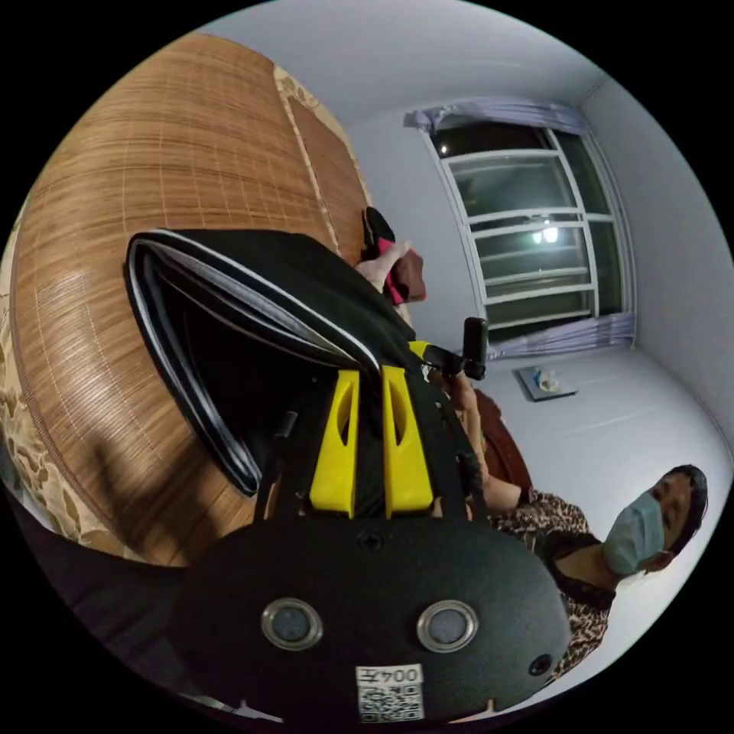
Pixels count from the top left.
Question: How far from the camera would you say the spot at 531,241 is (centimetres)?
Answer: 179.3 centimetres

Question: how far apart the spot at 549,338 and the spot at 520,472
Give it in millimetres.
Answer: 1766 millimetres

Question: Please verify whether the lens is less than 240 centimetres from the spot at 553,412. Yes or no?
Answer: yes

